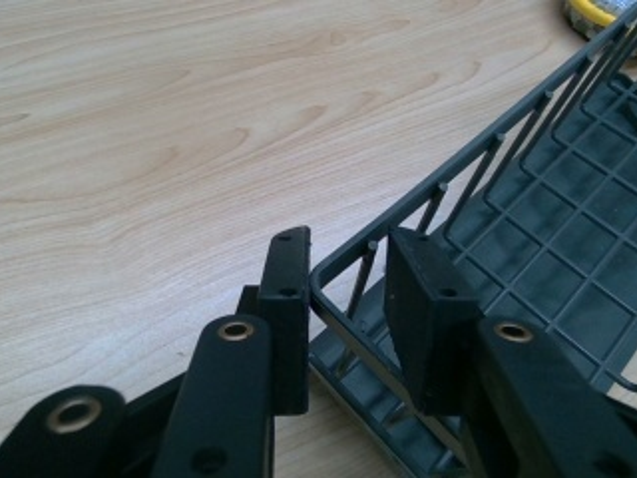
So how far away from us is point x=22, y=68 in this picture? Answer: 11 inches.
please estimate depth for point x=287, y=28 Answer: 12 inches.
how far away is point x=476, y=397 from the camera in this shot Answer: 3 inches.
